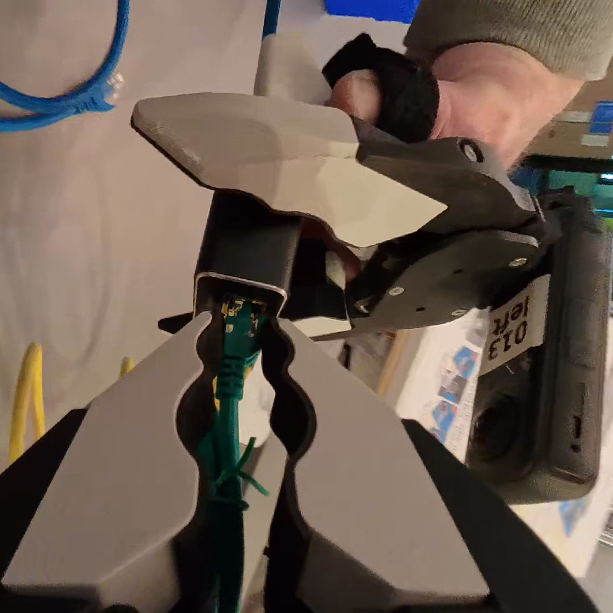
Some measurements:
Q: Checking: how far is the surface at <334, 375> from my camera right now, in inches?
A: around 4.1 in
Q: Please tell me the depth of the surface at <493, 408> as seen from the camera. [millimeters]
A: around 181 mm
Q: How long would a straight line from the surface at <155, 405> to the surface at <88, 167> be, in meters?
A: around 0.262 m
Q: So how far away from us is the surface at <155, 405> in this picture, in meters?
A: around 0.090 m
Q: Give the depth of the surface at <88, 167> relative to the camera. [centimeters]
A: around 30.3 cm
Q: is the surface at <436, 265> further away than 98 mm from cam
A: yes
